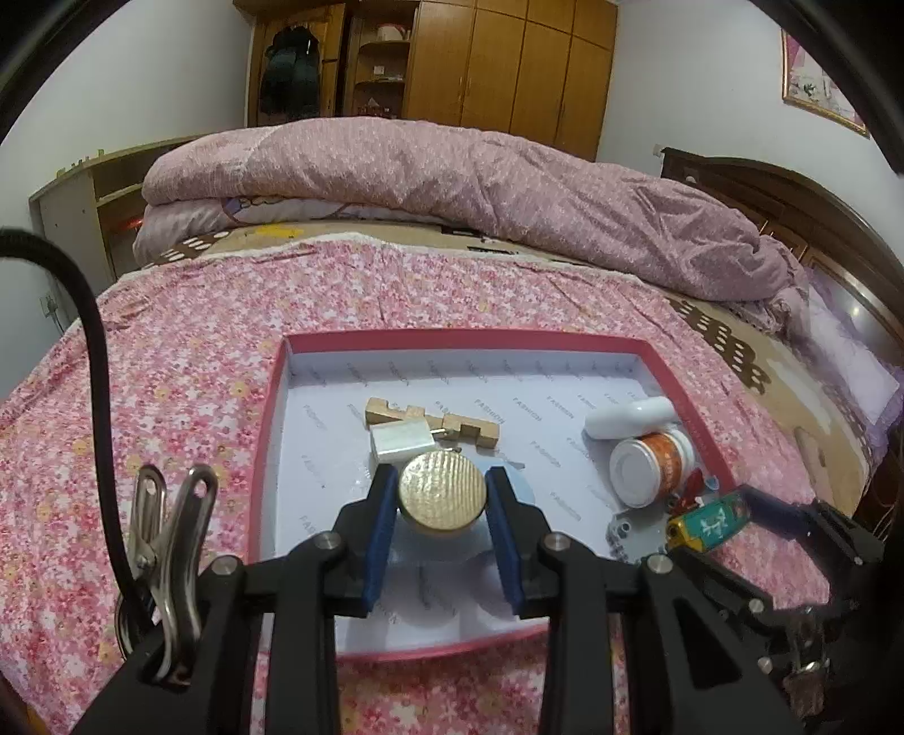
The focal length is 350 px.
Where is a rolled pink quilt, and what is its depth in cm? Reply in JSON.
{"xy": [452, 187], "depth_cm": 53.7}
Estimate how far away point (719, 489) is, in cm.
17.4
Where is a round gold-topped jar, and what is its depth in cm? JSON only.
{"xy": [442, 492], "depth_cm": 11.0}
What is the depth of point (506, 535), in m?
0.09
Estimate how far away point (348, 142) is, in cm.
51.7
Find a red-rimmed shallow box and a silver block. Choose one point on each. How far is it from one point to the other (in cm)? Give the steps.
Red-rimmed shallow box: pixel (272, 407), depth ≈ 16.6 cm
Silver block: pixel (399, 441), depth ≈ 16.0 cm
Offset in the image plane ≈ 7.0 cm
Depth offset = 16.6 − 16.0 = 0.6 cm
Distance = √(offset in the image plane² + depth offset²) = √(7.0² + 0.6²) = 7.0 cm
